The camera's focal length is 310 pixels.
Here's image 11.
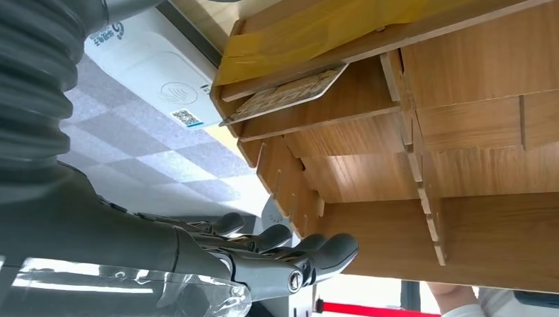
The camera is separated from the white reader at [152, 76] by 9 in.
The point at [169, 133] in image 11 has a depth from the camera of 74 in.
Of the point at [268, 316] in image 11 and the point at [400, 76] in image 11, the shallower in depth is the point at [400, 76] in image 11.
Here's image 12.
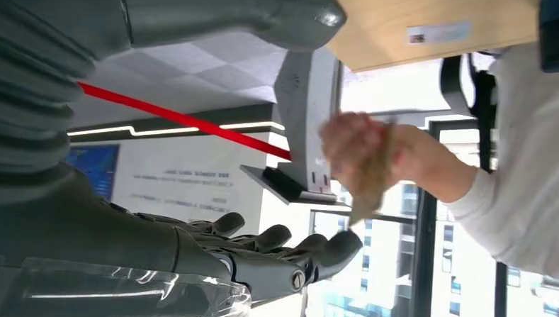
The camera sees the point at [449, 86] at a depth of 32 in.
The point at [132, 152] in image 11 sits 88 in from the camera.
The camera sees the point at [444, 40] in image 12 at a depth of 19 in.
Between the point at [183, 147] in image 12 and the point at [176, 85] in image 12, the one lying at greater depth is the point at [183, 147] in image 12.
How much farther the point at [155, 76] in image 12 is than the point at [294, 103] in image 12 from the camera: 56 in.
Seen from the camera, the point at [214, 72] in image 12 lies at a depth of 99 in.
